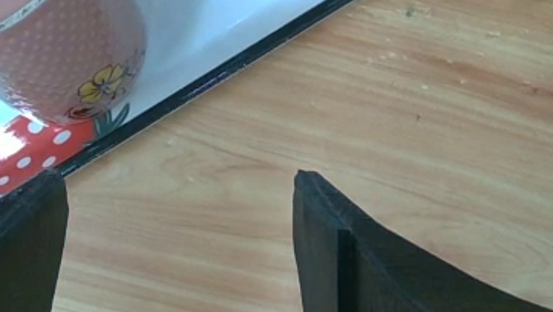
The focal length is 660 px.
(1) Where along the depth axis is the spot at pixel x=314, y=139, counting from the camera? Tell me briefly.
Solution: 32.6 cm from the camera.
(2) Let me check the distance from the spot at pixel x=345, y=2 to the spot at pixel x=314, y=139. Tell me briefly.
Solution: ~6.8 cm
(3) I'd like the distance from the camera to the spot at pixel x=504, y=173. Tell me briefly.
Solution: About 32.9 cm from the camera.
